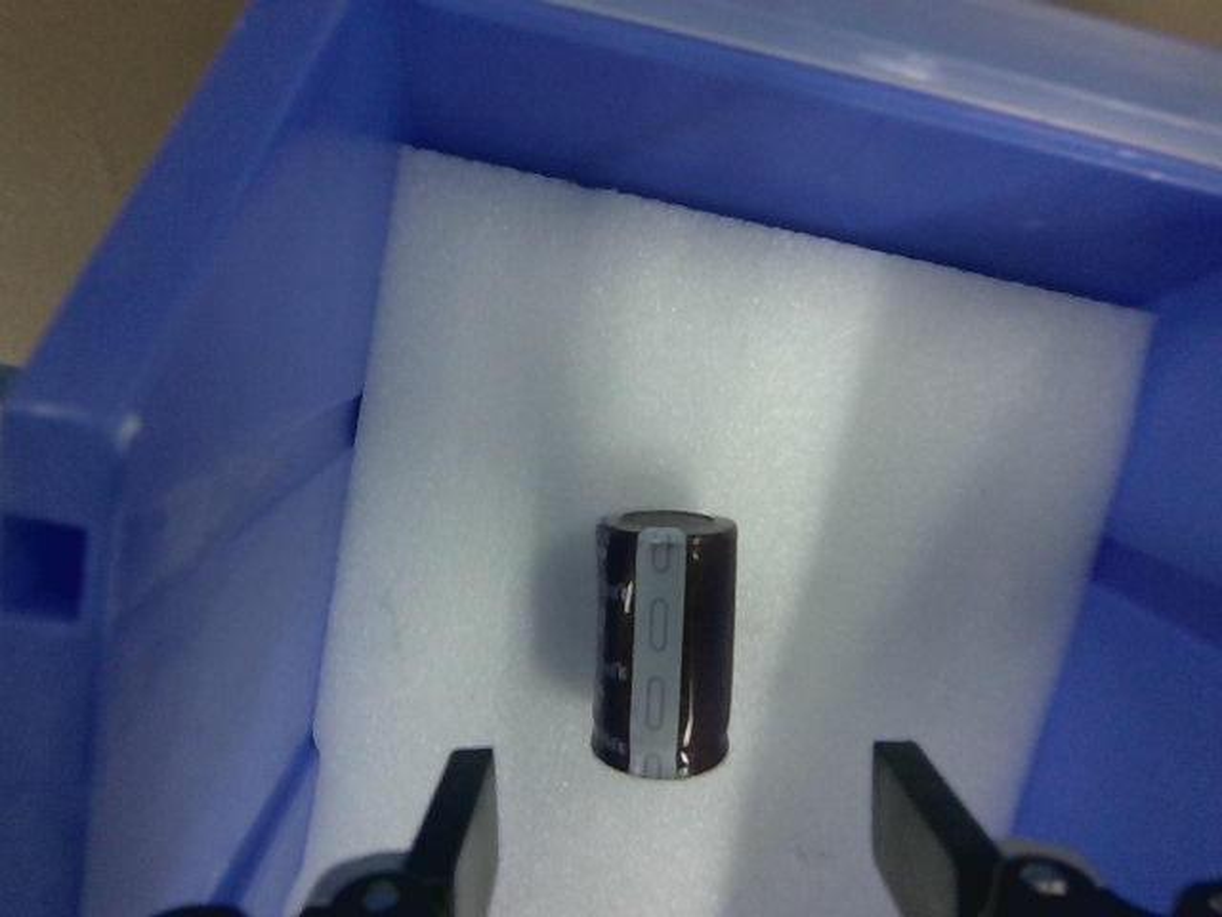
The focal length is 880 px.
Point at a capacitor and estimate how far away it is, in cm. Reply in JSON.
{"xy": [663, 677], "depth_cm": 18.8}
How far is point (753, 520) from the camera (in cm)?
21.7
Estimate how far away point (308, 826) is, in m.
0.218
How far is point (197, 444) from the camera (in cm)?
11.2
